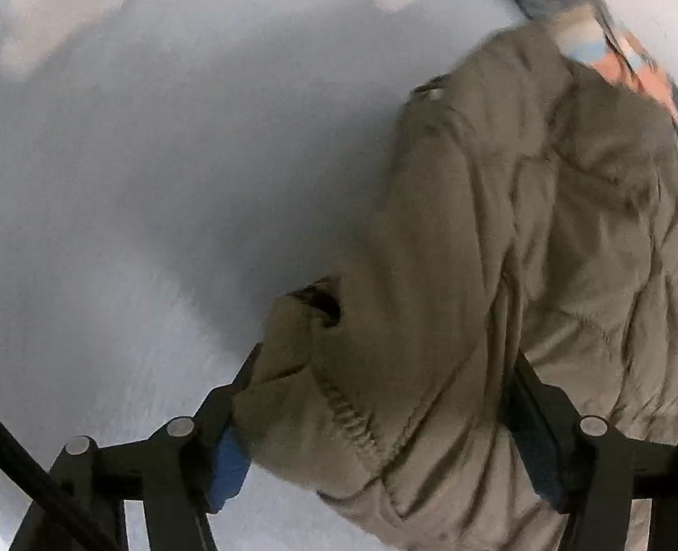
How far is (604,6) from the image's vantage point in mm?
414

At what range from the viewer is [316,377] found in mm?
91

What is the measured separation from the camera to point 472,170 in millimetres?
125

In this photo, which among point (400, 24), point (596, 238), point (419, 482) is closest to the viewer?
point (419, 482)

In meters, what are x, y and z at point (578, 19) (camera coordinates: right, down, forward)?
(0.353, -0.389, 0.407)

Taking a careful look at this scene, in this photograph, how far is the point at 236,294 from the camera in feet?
0.57

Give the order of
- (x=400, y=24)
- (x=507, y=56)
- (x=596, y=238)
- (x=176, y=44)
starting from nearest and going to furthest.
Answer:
1. (x=596, y=238)
2. (x=507, y=56)
3. (x=176, y=44)
4. (x=400, y=24)

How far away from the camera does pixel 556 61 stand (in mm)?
168

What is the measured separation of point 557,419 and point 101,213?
0.19 metres

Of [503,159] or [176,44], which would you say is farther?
[176,44]

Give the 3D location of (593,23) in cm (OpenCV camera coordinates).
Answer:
(38.4, -39.1, 40.8)

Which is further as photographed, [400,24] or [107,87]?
[400,24]

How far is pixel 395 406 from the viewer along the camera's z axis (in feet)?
0.30

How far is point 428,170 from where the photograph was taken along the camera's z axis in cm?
11.8

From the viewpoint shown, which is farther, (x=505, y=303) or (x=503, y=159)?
(x=503, y=159)

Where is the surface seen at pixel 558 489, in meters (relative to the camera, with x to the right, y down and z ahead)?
(0.043, 0.045, 0.060)

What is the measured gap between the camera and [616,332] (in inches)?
5.36

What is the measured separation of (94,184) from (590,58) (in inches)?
25.07

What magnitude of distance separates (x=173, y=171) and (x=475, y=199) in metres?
0.14

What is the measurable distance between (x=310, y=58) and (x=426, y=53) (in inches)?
5.10

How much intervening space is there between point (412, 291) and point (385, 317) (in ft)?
0.04

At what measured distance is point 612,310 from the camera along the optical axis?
0.440 feet

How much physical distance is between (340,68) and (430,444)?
0.793ft
